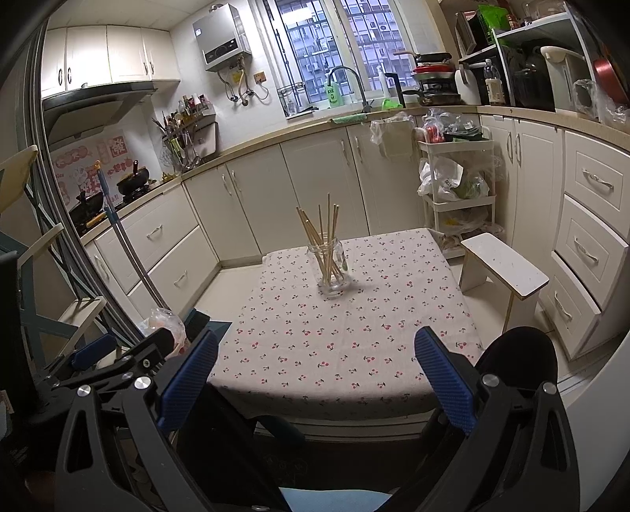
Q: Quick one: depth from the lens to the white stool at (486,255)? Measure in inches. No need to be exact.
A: I'd estimate 29 in.
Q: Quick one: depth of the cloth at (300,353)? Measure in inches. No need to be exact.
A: I'd estimate 17 in.
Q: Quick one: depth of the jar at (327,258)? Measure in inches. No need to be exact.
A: I'd estimate 21 in.
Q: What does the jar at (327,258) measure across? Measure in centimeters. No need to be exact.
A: I'd estimate 8 cm.
